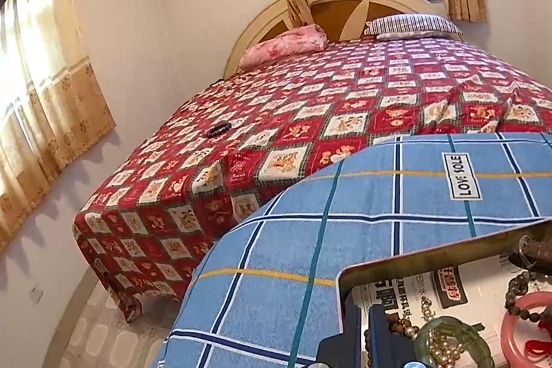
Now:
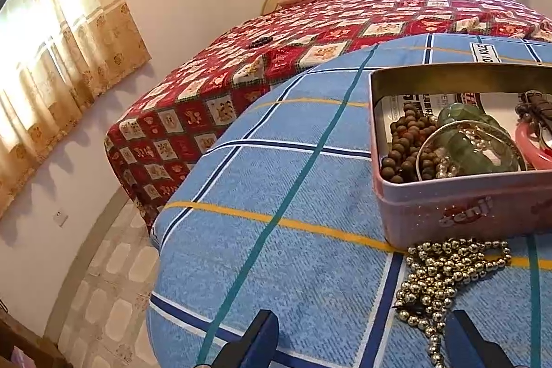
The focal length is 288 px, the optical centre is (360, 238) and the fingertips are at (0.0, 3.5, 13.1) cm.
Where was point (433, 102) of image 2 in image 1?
[408, 286]
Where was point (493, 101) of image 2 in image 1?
[473, 272]
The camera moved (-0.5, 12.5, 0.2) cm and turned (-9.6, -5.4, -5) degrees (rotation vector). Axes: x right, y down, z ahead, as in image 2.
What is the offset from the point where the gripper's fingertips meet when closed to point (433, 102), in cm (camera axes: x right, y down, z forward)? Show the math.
In image 1: (408, 286)
Lens distortion: too large to triangulate
Depth by eye ≈ 22.9 cm
Right of the camera ≈ 6.5 cm
Down from the camera ≈ -12.0 cm
Offset = (right, down, depth) - fingertips = (6.5, -12.0, 22.9) - (0.0, 3.5, 13.1) = (6.5, -15.5, 9.8) cm
Between the fingers? no
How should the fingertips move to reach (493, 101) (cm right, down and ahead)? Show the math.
In image 1: (473, 272)
Lens distortion: too large to triangulate
Depth by eye ≈ 22.1 cm
Right of the camera ≈ 12.1 cm
Down from the camera ≈ -12.5 cm
Offset = (right, down, depth) - fingertips = (12.1, -12.5, 22.1) - (0.0, 3.5, 13.1) = (12.1, -16.0, 9.0) cm
Between the fingers? no
